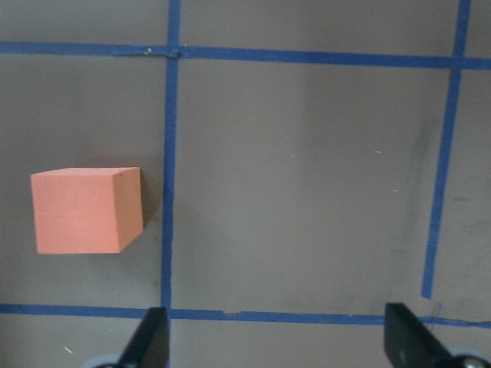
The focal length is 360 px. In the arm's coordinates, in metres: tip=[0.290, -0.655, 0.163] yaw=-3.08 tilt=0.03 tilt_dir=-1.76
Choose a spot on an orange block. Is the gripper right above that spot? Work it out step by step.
Orange block: pixel (87, 208)
Going straight down, the gripper lands at: (260, 235)
Error right in the picture ≈ -0.127 m
Error up in the picture ≈ 0.036 m
Picture right, in the arm's axes = (cos(yaw), sin(yaw)) = (cos(-3.08), sin(-3.08)) = (-0.998, -0.062)
Picture up, in the arm's axes = (-sin(yaw), cos(yaw)) = (0.062, -0.998)
Move = error right × picture right + error up × picture up = -0.127 × (-0.998, -0.062) + 0.036 × (0.062, -0.998) = (0.129, -0.028) m
Goal = tip + move = (0.290, -0.655) + (0.129, -0.028) = (0.419, -0.683) m
Distance to move = √(0.129² + (-0.028)²) = 0.132 m
Lined up (within 0.02 m)? 0.132 ≥ 0.02, so no
